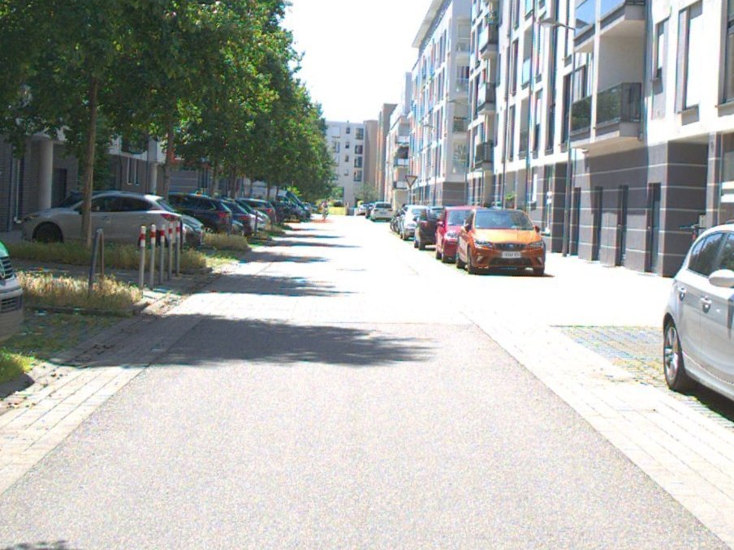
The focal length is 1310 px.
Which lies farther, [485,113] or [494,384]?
[485,113]

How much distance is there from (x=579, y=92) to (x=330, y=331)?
28.3 metres

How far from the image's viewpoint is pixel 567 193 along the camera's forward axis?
42.8m

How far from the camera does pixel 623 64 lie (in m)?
36.4

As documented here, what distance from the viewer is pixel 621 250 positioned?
35.9 m

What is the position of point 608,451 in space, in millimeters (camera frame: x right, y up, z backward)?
(1499, -1044, -8244)

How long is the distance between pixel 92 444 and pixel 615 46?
30352 millimetres

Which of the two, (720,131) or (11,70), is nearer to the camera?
(11,70)

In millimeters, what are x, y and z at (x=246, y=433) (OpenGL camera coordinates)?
(-795, -995, -8688)

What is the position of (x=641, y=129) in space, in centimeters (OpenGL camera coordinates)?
(689, 349, -3294)

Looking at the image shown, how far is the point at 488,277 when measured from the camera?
2760cm

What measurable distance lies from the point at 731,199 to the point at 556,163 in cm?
2072

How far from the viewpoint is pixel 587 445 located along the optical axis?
8.54m

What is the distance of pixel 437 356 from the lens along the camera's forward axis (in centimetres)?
1317

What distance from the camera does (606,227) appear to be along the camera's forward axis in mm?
37491

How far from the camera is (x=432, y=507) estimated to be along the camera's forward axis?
6675 mm

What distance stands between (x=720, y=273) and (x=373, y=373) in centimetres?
343

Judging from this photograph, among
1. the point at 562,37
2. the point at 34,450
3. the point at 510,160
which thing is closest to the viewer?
the point at 34,450

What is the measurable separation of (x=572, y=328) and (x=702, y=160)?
49.7 feet

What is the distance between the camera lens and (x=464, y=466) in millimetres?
7782

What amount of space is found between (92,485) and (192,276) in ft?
60.5

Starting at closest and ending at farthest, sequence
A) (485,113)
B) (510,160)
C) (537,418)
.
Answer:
(537,418) → (510,160) → (485,113)

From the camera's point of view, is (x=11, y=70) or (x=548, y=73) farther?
(x=548, y=73)
